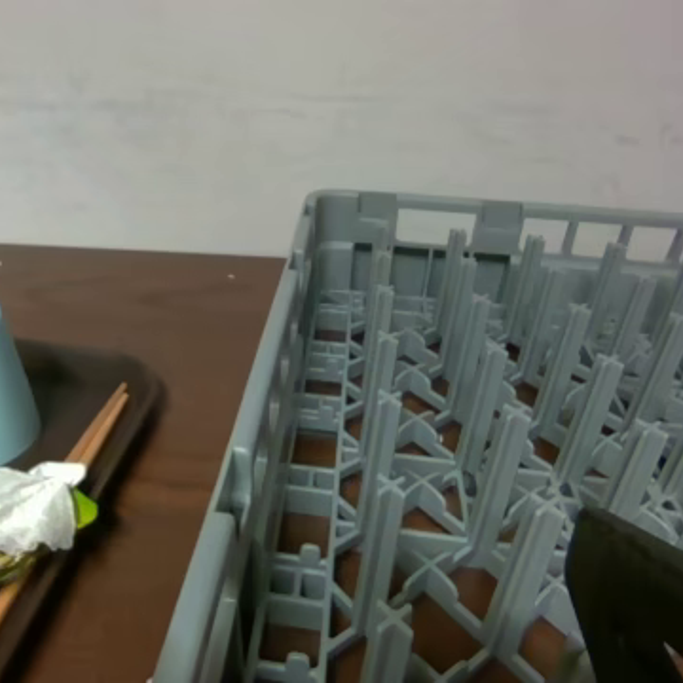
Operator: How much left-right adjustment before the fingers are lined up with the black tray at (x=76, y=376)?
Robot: 4.9 inches left.
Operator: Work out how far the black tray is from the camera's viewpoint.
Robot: About 16.6 inches.
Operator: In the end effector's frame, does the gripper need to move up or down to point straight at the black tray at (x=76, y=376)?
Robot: Down.
